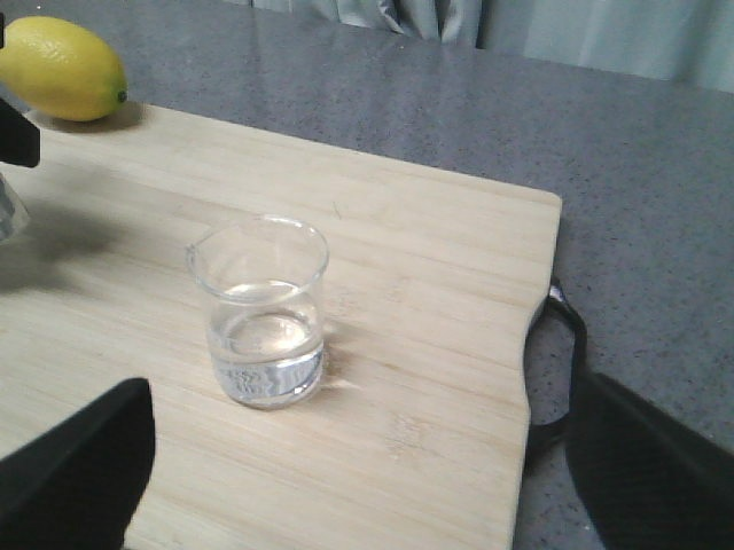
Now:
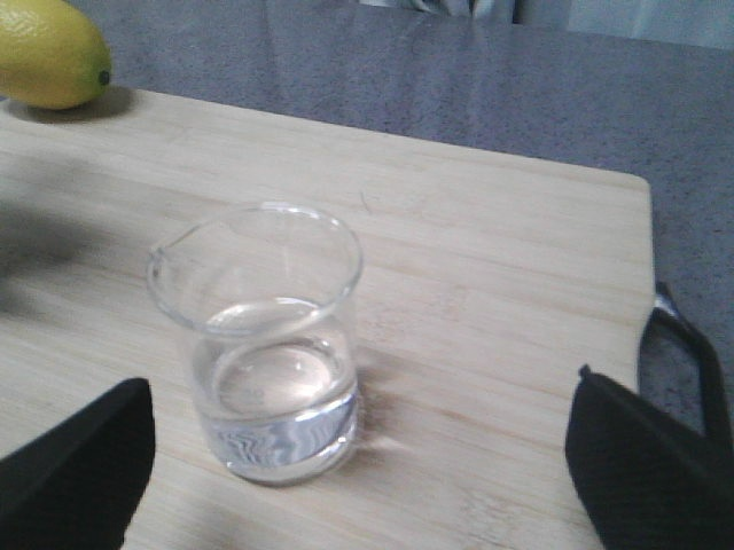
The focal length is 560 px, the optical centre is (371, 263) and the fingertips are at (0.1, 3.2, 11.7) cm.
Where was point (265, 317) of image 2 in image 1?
[262, 292]
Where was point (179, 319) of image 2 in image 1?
[207, 289]
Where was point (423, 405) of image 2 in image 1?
[370, 359]
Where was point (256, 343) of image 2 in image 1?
[254, 310]
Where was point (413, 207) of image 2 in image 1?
[374, 214]
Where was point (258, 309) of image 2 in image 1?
[257, 288]
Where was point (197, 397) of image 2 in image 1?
[214, 345]
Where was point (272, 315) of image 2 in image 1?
[266, 291]
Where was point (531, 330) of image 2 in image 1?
[454, 310]
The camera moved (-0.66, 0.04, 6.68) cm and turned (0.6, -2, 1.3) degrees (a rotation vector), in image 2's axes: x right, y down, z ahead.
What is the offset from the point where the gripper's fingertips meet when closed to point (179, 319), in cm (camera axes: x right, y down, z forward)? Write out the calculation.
Same point in image 1: (207, 289)
Lens distortion: small
With the camera's turn undone = (207, 289) rotated by (-0.6, 2, -1.3) degrees = (229, 298)
Disparity in x = 229 - 179 = 50 px
Pixels from centre = 229 - 371 = -142 px
Depth = (focal length × move right - pixels from centre × move ahead) / disparity = (560 × (-0.66) - (-142) × 6.68) / 50 = (-369.6 - (-948.56)) / 50 = 578.96 / 50 = 11.6 cm
Right of the camera = (x - centre x) × depth / focal length = (179 - 371) × 11.6 / 560 = -4.0 cm
Down from the camera = (y - centre y) × depth / focal length = (319 - 263) × 11.6 / 560 = 1.2 cm
From the fingertips = (right, down, depth) - fingertips = (-4.0, 1.2, 11.6) - (0.1, 3.2, 11.7) = (-4.1, -2.0, -0.1) cm
Would the fingertips close on that exact spot? no
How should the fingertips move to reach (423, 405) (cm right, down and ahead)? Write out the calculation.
Same point in image 1: (370, 359)
Lens distortion: small
With the camera's turn undone = (370, 359) rotated by (-0.6, 2, -1.3) degrees = (392, 365)
Disparity in y = 365 - 405 = -40 px
Pixels from centre = 365 - 263 = 102 px
Depth = (focal length × move down - pixels from centre × move ahead) / disparity = (560 × 0.04 - 102 × 6.68) / (-40) = (22.4 - 681.36) / (-40) = -658.96 / (-40) = 16.5 cm
Right of the camera = (x - centre x) × depth / focal length = (423 - 371) × 16.5 / 560 = 1.5 cm
Down from the camera = (y - centre y) × depth / focal length = (405 - 263) × 16.5 / 560 = 4.2 cm
From the fingertips = (right, down, depth) - fingertips = (1.5, 4.2, 16.5) - (0.1, 3.2, 11.7) = (1.4, 1.0, 4.8) cm
Would the fingertips close on that exact spot? no
